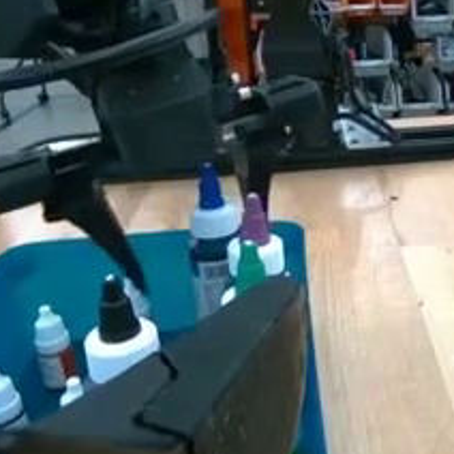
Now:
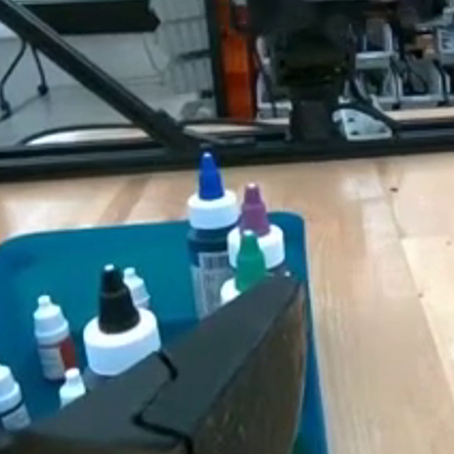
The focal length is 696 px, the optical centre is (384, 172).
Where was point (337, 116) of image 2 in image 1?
[337, 125]
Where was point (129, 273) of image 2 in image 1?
[130, 282]
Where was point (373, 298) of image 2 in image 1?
[373, 307]
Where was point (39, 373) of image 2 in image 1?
[40, 382]
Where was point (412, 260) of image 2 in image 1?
[411, 268]
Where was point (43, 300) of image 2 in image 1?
[44, 310]
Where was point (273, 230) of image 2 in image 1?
[272, 239]
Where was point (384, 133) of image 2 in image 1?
[384, 142]
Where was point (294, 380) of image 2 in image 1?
on the gripper
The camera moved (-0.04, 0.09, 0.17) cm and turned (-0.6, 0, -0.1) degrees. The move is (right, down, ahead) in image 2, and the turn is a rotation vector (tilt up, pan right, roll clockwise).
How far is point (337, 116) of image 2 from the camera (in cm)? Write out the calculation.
Match in image 1: (337, 125)
Lens distortion: small
With the camera's turn undone = (337, 125) rotated by (0.6, 0, 0.1) degrees = (337, 118)
Disparity in y = 118 - 116 = 2 px, too small to triangulate
Depth ~ 79.2 cm
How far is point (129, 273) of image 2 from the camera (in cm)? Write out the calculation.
Match in image 1: (130, 282)
Lens distortion: small
With the camera's turn undone = (130, 282) rotated by (0.6, 0, 0.1) degrees = (130, 274)
Disparity in x = 130 - 129 = 1 px, too small to triangulate
Depth ~ 42.6 cm
